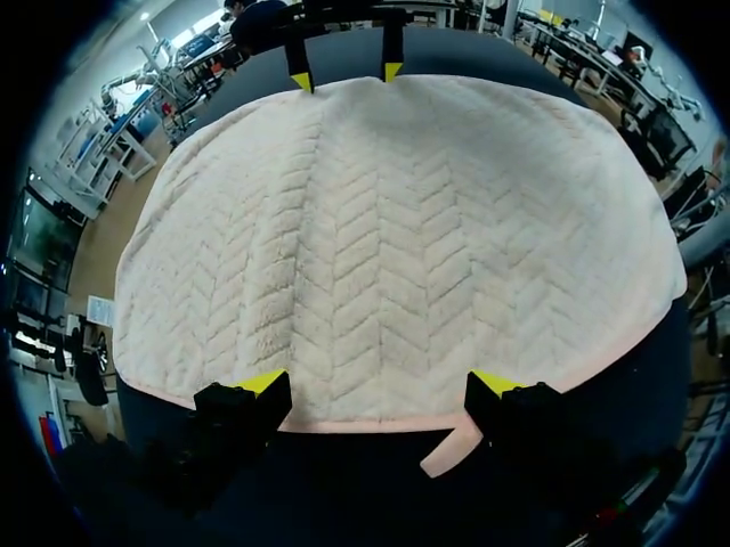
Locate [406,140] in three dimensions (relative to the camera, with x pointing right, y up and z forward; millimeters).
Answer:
(25, 112, 167)

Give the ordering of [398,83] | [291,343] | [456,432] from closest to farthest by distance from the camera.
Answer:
[456,432] < [291,343] < [398,83]

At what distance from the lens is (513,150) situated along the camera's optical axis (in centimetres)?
16.0

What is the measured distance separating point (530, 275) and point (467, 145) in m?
0.114

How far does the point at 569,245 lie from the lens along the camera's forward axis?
5.12 inches

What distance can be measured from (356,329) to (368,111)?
7.56 inches

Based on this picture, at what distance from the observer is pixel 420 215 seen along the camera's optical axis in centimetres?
14.4

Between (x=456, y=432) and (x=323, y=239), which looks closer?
(x=456, y=432)

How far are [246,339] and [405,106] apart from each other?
0.233 m

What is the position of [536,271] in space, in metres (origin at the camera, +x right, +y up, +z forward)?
(0.102, 0.007, 0.128)

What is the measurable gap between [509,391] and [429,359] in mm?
52

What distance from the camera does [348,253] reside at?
139 millimetres

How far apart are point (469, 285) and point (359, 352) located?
7.0 cm

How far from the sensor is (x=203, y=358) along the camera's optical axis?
0.410ft

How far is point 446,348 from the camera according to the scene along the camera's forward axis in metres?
0.120

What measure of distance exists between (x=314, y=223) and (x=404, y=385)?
0.353ft

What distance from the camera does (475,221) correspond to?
0.460 ft

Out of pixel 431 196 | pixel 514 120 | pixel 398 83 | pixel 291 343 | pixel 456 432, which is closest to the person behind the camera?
pixel 456 432

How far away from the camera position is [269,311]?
12.9 cm

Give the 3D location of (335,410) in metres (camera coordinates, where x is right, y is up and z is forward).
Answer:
(-0.020, -0.066, 0.111)

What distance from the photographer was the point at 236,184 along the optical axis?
16.4cm

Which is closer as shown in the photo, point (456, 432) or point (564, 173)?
point (456, 432)
